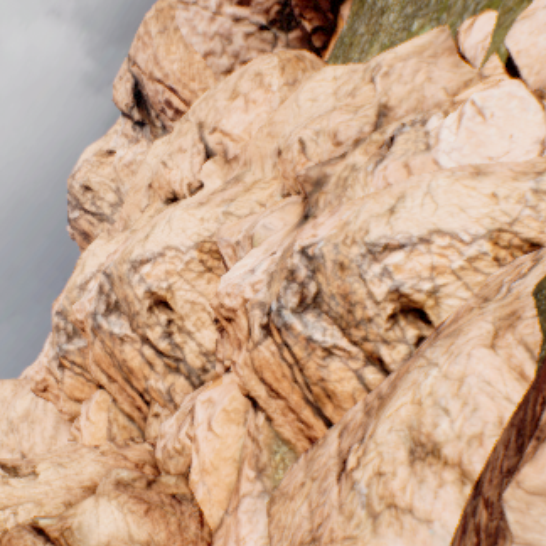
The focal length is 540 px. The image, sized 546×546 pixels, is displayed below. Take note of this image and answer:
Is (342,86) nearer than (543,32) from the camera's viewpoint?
No

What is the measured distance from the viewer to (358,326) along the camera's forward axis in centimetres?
2186

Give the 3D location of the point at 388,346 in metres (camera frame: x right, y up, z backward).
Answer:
(4.06, -2.72, -21.30)

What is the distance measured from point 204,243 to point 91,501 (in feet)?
71.0

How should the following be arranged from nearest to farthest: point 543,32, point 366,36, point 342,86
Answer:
point 543,32
point 342,86
point 366,36

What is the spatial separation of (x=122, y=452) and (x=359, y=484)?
33657 millimetres

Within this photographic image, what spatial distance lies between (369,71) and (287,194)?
967 centimetres

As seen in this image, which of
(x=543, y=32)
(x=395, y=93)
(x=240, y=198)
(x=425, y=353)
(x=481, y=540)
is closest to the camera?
(x=481, y=540)

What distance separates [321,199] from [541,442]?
29.9 metres

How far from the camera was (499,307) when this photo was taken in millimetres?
5912

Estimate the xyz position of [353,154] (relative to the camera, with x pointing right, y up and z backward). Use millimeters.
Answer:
(4382, 7034, -33368)

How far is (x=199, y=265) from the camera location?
4195 cm

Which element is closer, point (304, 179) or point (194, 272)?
point (304, 179)

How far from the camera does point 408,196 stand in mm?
22307

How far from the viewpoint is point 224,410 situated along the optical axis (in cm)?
3152

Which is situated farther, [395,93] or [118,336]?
[118,336]

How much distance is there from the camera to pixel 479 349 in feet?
18.0

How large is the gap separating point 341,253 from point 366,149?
12.2m

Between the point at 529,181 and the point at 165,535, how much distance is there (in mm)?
22689

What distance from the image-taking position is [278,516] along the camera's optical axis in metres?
7.51

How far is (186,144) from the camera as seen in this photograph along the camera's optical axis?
2270 inches

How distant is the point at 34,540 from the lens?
2365 cm

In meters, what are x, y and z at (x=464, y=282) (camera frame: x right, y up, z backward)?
(6.41, -0.32, -20.50)
